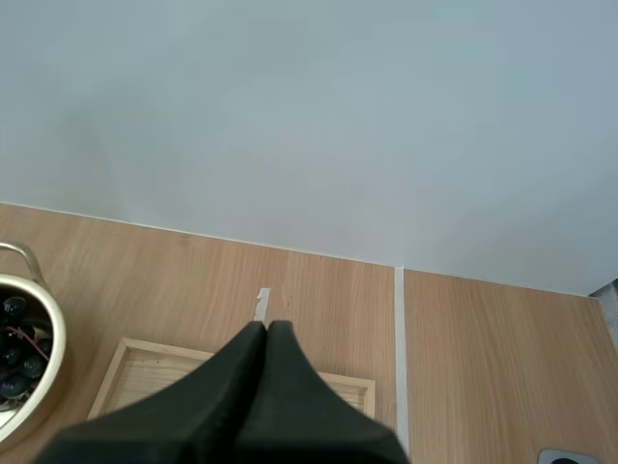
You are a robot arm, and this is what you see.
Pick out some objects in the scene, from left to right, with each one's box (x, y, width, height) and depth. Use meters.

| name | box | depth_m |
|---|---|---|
| gold metal pot | [0, 242, 67, 208] | 0.284 |
| dark grape | [0, 331, 11, 21] | 0.326 |
| dark grape | [0, 312, 16, 15] | 0.330 |
| dark grape | [3, 297, 25, 22] | 0.335 |
| dark grape | [20, 354, 26, 25] | 0.326 |
| dark grape | [37, 338, 15, 19] | 0.344 |
| wooden tray | [88, 338, 287, 81] | 0.373 |

